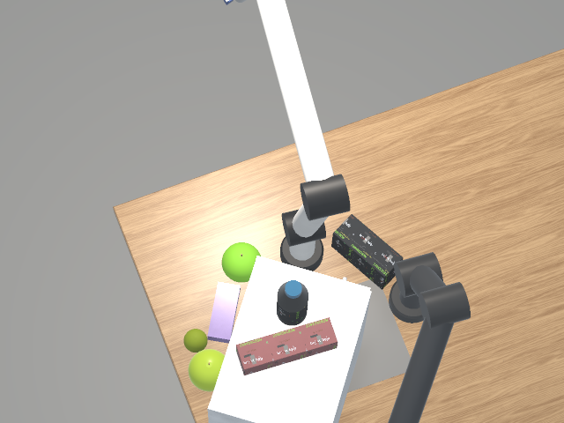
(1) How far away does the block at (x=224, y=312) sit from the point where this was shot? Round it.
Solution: 3.6 meters
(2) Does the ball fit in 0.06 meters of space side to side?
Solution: yes
